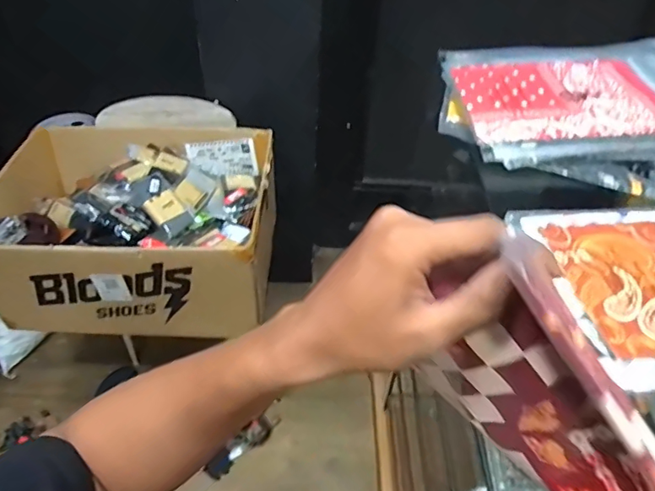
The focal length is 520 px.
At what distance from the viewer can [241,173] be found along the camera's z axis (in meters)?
1.547

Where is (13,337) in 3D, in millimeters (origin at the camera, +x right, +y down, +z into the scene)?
(-1101, 323, 1748)

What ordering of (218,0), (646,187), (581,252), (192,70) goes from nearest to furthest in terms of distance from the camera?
1. (581,252)
2. (646,187)
3. (218,0)
4. (192,70)

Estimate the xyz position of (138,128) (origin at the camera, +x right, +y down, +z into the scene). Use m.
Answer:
(-0.560, -0.345, 1.494)

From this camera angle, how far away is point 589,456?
0.303m

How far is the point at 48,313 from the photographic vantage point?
131.4 cm

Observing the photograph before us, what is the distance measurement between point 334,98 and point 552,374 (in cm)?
142.3

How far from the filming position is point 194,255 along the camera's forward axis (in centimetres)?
114.0

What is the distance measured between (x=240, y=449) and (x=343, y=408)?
1.106ft

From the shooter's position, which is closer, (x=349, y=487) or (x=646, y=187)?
(x=646, y=187)

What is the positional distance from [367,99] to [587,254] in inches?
45.17

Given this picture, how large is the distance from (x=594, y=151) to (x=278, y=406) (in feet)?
4.036

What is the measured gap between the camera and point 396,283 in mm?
267

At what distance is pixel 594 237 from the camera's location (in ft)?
2.003

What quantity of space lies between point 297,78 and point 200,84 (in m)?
0.272

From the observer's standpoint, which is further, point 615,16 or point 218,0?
point 615,16

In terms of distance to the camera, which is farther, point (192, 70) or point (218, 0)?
point (192, 70)

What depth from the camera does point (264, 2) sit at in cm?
129.7

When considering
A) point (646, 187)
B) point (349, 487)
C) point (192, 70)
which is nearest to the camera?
point (646, 187)

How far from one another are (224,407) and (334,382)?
4.367 feet

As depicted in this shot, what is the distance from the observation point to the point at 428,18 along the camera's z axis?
147.8cm

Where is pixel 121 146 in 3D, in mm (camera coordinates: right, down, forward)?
(-616, -296, 1507)

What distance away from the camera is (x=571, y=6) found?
4.736 feet
